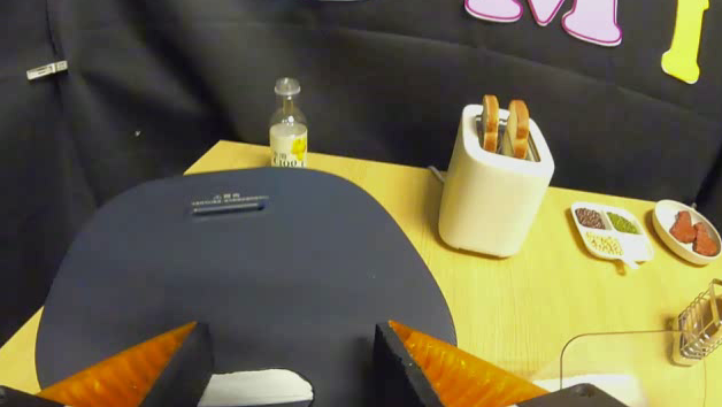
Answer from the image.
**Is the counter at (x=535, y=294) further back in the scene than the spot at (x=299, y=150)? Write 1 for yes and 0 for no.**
0

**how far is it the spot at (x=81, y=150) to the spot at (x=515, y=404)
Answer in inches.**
37.3 inches

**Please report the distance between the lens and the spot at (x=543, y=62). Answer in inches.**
23.5 inches

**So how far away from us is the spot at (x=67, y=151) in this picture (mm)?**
658 millimetres

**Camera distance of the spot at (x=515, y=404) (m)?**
0.088 metres

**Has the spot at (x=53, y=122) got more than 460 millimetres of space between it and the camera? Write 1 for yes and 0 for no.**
1

